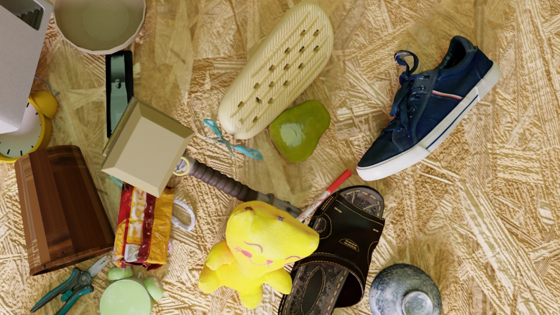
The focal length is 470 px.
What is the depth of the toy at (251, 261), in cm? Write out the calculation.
Edge pixels: (292, 216), (243, 305)
Real size across the line of sight ≈ 14.9 cm
Size in the image = √((292 - 243)² + (305 - 216)²) = 102 px
Depth = focal length × real size / size in the image = 470 × 14.9 / 102 = 68.7 cm
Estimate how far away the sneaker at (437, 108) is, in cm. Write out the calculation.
Edge pixels: (475, 45), (357, 174)
Real size across the line of sight ≈ 28.0 cm
Size in the image = √((475 - 357)² + (174 - 45)²) = 175 px
Depth = focal length × real size / size in the image = 470 × 28.0 / 175 = 75.2 cm
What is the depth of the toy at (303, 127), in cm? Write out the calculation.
Edge pixels: (278, 150), (325, 107)
Real size across the line of sight ≈ 10.6 cm
Size in the image = √((325 - 278)² + (150 - 107)²) = 64 px
Depth = focal length × real size / size in the image = 470 × 10.6 / 64 = 77.8 cm
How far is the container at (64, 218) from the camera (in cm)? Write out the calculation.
Edge pixels: (45, 148), (74, 264)
Real size across the line of sight ≈ 18.3 cm
Size in the image = √((74 - 45)² + (264 - 148)²) = 120 px
Depth = focal length × real size / size in the image = 470 × 18.3 / 120 = 71.7 cm
